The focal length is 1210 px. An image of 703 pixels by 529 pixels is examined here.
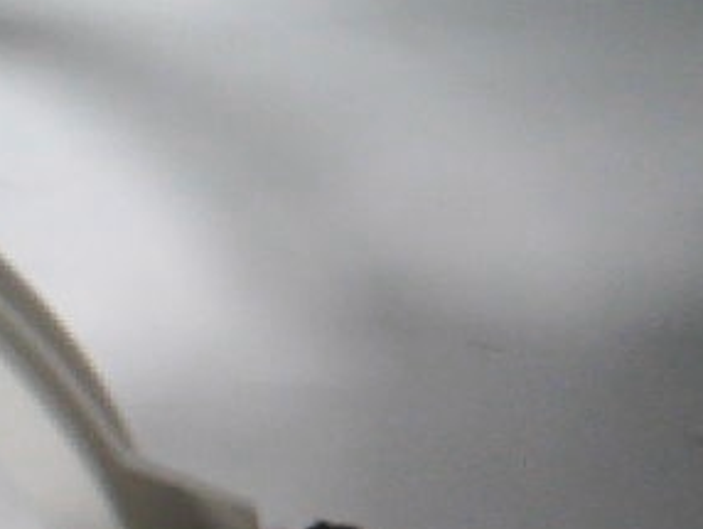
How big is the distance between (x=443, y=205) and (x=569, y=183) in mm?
16

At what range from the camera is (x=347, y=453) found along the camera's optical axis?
6.59 inches

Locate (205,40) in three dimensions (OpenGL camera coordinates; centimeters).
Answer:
(-1.9, 2.8, -15.3)

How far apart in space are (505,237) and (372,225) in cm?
1.7

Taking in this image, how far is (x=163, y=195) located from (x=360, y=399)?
1.51 inches

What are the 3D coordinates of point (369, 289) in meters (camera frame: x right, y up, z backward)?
(0.002, -0.003, -0.161)

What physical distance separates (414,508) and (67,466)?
0.279 feet

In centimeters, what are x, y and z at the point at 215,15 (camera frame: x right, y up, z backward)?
(-1.7, 3.1, -15.3)

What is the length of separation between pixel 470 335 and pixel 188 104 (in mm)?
48

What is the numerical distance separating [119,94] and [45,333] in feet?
0.199

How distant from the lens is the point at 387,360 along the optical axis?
164 millimetres

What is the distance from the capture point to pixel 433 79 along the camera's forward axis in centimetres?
15.4

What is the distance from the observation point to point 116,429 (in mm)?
109

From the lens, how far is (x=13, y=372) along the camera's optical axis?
0.090 m

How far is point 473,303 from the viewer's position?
6.36 inches

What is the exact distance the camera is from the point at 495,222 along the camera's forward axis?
0.521ft

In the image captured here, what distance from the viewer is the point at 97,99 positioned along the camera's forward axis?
0.156m

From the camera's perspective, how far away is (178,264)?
16.1cm
